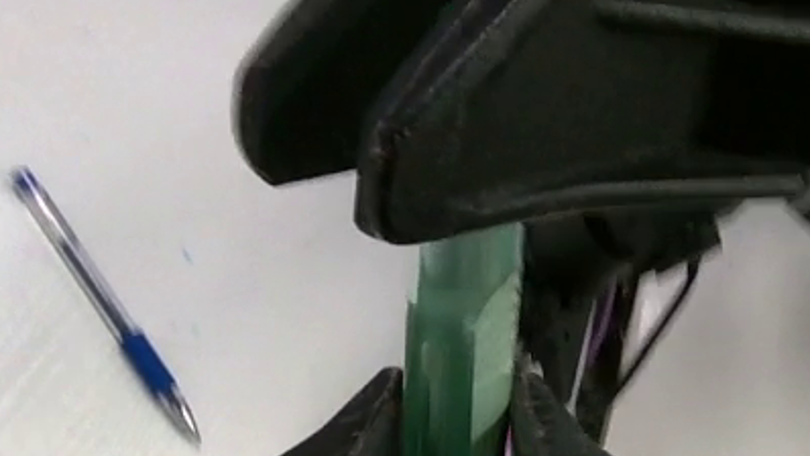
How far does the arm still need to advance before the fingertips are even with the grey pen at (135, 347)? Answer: Close to 4.4 in.
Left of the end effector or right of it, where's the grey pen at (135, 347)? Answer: Hmm, left.
